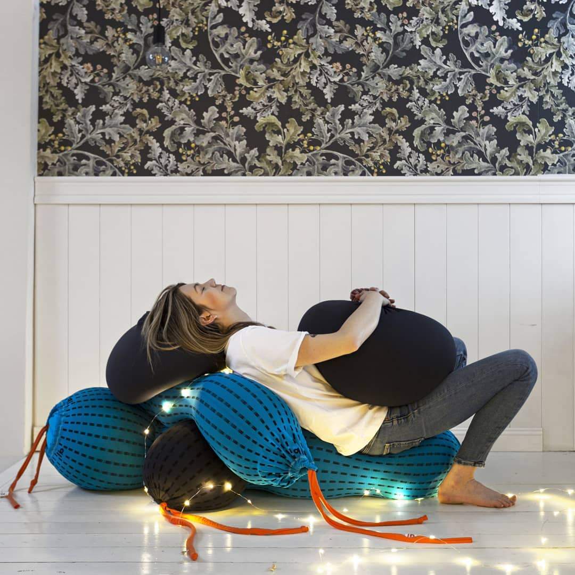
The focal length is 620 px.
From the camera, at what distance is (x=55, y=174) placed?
261 cm

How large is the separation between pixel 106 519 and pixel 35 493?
0.38 m

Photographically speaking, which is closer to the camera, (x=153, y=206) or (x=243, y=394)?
(x=243, y=394)

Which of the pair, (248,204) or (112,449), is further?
(248,204)

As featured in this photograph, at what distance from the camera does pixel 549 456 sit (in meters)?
2.50

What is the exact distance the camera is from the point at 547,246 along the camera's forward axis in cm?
258

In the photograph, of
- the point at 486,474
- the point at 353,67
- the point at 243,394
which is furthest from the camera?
the point at 353,67

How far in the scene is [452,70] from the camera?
2584 millimetres

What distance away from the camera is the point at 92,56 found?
2600 millimetres

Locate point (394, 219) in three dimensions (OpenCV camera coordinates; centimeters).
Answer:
(45, -29, 258)

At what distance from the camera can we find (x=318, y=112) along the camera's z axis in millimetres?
2584

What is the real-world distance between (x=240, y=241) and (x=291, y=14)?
3.20 ft

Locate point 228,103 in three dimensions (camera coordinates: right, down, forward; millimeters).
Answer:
(-249, -772, 2586)

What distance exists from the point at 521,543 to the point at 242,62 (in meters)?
2.05

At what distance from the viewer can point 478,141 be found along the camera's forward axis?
2580 mm

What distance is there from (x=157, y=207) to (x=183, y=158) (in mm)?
232

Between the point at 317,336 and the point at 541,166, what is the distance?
57.4 inches

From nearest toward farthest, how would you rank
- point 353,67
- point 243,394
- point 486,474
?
point 243,394, point 486,474, point 353,67

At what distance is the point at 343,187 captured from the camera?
2570 mm

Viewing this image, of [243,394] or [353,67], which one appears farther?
[353,67]

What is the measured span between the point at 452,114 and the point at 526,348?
1031 mm

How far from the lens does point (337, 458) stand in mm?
1788

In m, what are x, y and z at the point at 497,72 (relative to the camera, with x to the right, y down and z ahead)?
(0.88, -0.90, 2.59)
